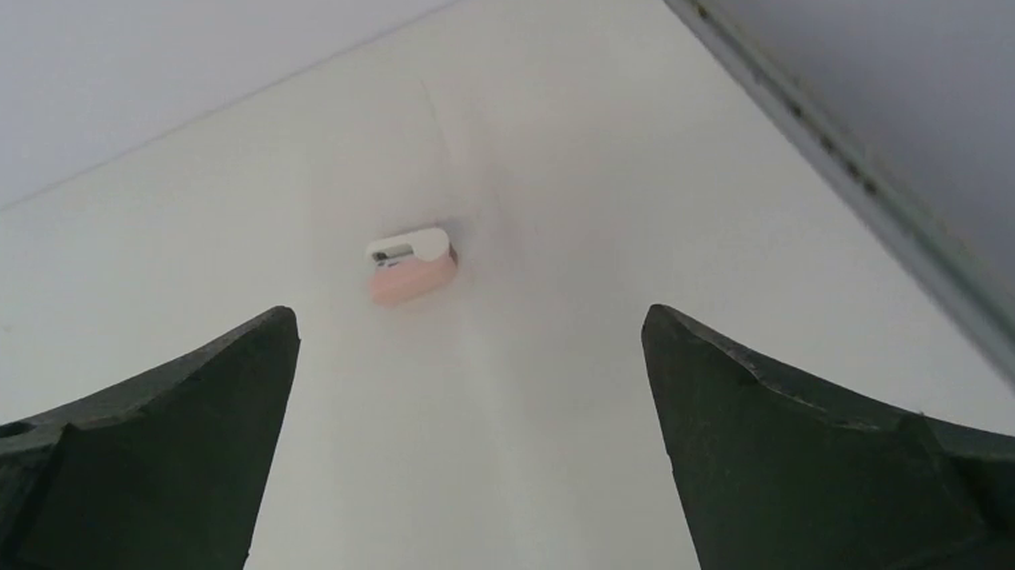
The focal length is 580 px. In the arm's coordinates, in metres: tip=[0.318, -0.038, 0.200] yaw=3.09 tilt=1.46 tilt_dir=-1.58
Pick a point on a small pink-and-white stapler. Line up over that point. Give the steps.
Small pink-and-white stapler: at (414, 256)
Spot straight below the gripper: (583, 471)
Error right in the image ≈ -0.100 m
Error up in the image ≈ 0.143 m
Image right, in the arm's axes = (cos(yaw), sin(yaw)) = (cos(3.09), sin(3.09)) = (-0.999, 0.052)
Image up, in the arm's axes = (-sin(yaw), cos(yaw)) = (-0.052, -0.999)
Move = error right · image right + error up · image up = -0.100 · (-0.999, 0.052) + 0.143 · (-0.052, -0.999) = (0.092, -0.148) m
Goal = tip + move = (0.318, -0.038) + (0.092, -0.148) = (0.410, -0.186) m
Distance to move = √(0.092² + (-0.148)²) = 0.174 m
Lined up before the move (within 0.02 m)? 0.174 ≥ 0.02, so no
